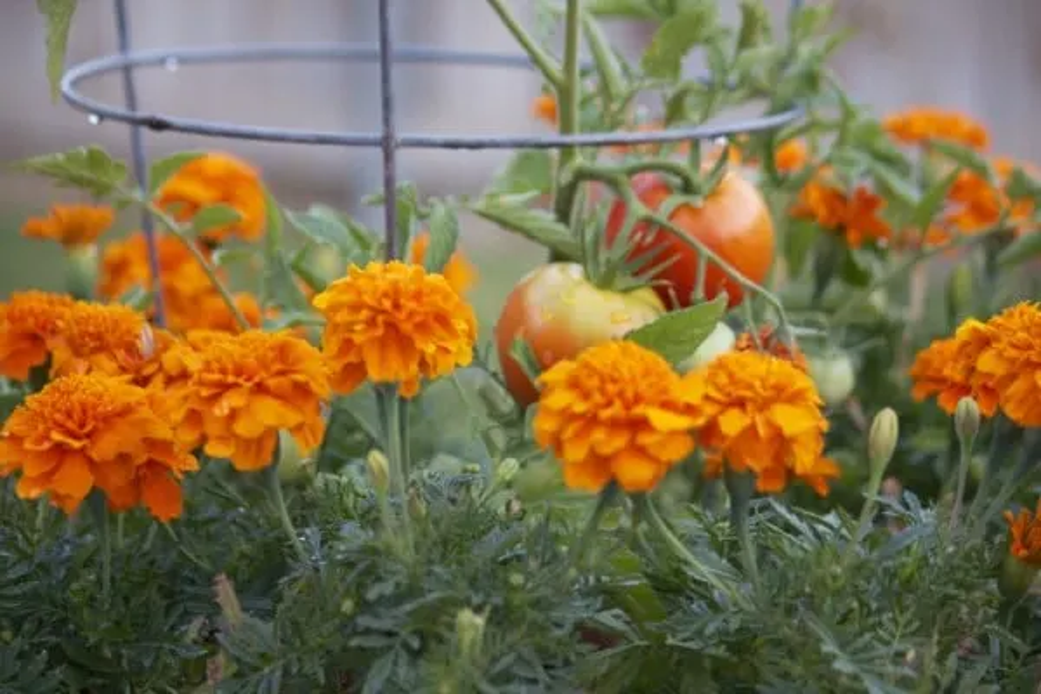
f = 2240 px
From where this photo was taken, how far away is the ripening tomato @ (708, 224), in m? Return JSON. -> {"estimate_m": 0.99}
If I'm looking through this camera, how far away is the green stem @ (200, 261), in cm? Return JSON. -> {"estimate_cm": 98}
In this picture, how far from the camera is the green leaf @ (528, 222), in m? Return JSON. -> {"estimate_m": 0.94}
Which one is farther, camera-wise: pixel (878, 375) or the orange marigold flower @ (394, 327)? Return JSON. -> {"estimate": "pixel (878, 375)"}
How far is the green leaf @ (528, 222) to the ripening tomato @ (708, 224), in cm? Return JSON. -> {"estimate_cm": 9}
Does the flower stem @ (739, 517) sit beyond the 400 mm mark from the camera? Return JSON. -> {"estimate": true}
